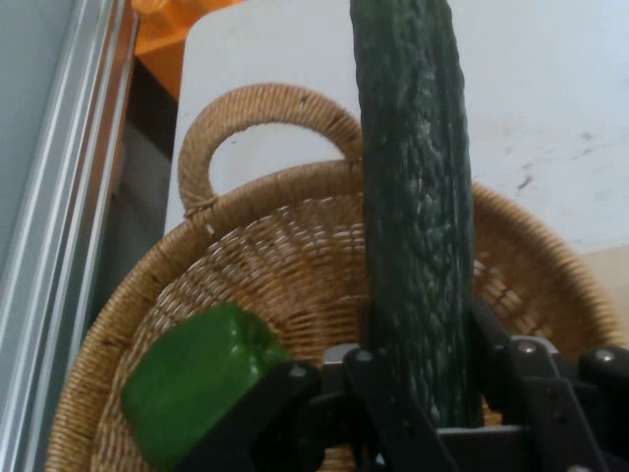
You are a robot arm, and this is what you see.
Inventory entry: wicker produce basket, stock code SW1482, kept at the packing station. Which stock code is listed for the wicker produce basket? SW1482
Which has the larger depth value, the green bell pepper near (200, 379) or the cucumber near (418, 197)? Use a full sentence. Comparing the green bell pepper near (200, 379) with the cucumber near (418, 197), the object at greater depth is the green bell pepper.
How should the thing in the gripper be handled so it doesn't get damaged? Grip it gently, without squeezing hard.
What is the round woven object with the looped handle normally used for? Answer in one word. Carrying
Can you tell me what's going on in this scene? A black gripper is holding a long dark green cucumber upright over a round wicker basket. A green bell pepper sits inside the basket, which has a looped handle. Behind it is a white surface, with metal rails along the left side and something orange at the top.
